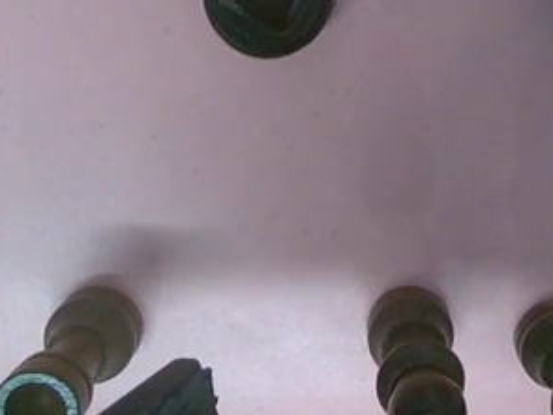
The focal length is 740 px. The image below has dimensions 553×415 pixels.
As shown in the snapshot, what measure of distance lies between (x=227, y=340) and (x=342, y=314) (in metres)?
0.023

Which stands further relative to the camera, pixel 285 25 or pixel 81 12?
pixel 81 12

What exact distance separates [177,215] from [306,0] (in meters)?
0.070

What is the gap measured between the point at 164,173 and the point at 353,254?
39 millimetres

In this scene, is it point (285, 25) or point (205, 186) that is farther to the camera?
point (205, 186)

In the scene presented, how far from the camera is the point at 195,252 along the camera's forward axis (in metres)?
0.145

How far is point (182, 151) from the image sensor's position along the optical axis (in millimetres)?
141

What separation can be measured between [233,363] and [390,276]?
0.035m

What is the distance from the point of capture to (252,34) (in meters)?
0.084

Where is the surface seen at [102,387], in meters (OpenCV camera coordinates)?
(-0.033, 0.035, 0.154)

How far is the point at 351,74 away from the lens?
134 mm

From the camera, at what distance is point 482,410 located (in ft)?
0.492

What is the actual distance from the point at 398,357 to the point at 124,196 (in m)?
0.059

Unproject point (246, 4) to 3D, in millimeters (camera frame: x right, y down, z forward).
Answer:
(-3, -22, 80)

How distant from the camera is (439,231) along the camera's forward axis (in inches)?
5.54

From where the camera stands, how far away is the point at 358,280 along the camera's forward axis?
0.145m

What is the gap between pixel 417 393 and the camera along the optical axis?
11.2 centimetres

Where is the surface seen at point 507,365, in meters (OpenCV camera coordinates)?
(0.047, 0.032, 0.147)

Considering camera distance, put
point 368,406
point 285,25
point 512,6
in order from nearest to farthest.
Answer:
1. point 285,25
2. point 512,6
3. point 368,406

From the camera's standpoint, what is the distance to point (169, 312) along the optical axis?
149 millimetres

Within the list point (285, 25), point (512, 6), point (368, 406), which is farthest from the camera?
point (368, 406)

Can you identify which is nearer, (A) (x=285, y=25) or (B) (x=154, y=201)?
(A) (x=285, y=25)

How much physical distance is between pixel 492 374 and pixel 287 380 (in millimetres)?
41
